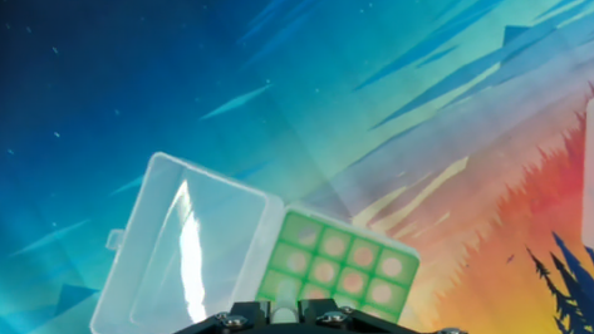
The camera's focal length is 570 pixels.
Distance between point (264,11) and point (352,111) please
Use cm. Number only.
10.9
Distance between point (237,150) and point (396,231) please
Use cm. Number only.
14.7
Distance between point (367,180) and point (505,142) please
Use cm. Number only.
11.7
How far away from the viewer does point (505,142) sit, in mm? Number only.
467
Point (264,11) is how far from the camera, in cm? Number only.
46.4
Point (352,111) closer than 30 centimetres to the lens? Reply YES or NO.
NO.
